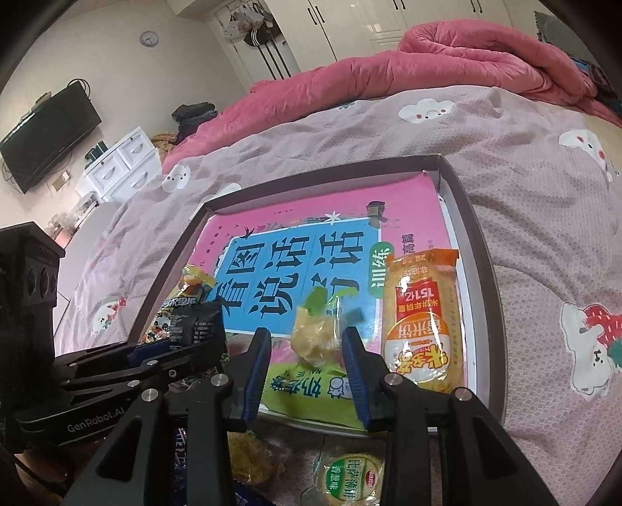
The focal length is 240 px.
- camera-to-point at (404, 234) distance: 181mm
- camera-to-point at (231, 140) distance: 563mm
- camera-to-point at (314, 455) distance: 111mm
